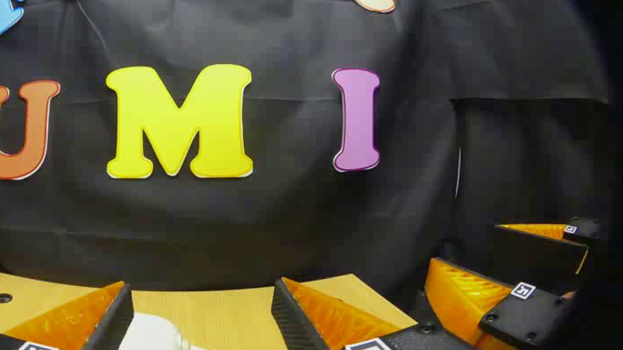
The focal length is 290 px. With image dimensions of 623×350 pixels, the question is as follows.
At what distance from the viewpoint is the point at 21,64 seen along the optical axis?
31.7cm

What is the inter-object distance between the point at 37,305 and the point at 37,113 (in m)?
0.486

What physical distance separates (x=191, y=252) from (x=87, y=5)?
0.690m

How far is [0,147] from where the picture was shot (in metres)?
0.321

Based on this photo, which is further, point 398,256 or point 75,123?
point 398,256

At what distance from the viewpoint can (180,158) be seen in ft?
1.664

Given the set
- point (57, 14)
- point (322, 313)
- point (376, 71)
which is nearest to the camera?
point (322, 313)

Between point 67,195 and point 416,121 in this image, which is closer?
point 67,195

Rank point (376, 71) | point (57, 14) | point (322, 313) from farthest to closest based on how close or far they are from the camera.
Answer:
point (376, 71) > point (57, 14) > point (322, 313)

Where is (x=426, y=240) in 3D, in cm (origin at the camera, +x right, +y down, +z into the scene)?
(34.4, 20.4, 74.6)

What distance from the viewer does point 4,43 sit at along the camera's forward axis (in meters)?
0.275

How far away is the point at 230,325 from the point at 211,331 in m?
0.041

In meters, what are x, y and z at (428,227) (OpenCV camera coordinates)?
(0.344, 0.164, 0.745)

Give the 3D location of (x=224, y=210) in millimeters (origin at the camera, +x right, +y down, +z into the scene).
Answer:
(-176, 86, 558)

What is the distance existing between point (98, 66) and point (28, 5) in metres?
0.310

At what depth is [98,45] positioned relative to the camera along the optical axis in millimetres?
402

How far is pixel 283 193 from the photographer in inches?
23.92

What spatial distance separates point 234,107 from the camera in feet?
1.787

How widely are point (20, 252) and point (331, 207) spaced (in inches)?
30.18

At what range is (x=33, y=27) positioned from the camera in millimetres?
308

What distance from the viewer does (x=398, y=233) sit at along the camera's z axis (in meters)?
0.739

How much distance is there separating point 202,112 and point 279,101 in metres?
0.168

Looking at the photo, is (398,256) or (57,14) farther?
(398,256)
